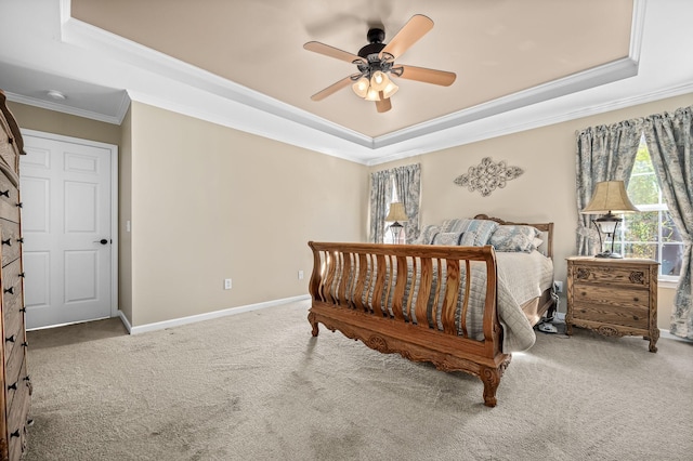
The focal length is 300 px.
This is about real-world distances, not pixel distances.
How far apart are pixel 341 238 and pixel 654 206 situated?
375 centimetres

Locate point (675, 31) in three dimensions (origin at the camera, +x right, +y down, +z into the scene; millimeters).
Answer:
(2246, -1358, 2076)

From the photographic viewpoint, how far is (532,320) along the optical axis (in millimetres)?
2590

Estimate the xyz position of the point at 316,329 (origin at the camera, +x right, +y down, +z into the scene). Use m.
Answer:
(-0.27, 0.91, 2.79)

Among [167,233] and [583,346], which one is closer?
[583,346]

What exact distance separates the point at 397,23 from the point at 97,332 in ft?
12.6

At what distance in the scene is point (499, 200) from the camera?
3.90m

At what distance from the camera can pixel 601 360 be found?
7.53ft

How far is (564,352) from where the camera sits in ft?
8.12

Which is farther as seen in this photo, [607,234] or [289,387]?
[607,234]

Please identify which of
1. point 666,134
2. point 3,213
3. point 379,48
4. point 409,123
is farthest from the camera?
point 409,123

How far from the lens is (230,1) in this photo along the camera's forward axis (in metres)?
2.00

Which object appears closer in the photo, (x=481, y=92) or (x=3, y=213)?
(x=3, y=213)

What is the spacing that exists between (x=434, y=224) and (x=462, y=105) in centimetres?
165

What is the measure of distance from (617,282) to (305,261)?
11.4 ft

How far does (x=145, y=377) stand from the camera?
80.4 inches

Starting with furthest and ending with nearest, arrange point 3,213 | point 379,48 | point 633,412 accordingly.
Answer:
point 379,48
point 633,412
point 3,213

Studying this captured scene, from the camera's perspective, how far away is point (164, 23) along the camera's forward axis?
219cm

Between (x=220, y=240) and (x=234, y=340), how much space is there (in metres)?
1.28

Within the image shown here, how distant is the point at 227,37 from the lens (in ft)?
7.67

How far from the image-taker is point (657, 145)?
285 cm

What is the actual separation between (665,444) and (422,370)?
3.88 feet

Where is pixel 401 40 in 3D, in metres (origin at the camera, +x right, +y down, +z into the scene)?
(0.36, -1.24, 1.98)
